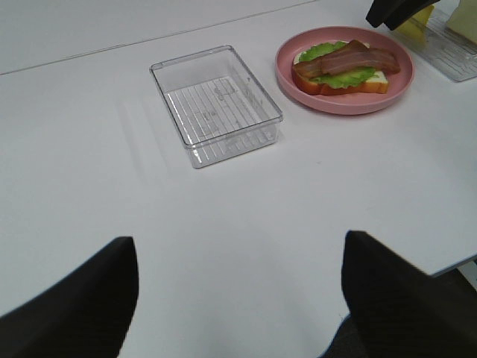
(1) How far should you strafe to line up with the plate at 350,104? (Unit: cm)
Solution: right 16.4
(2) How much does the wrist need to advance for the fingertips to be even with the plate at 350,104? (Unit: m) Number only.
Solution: 0.406
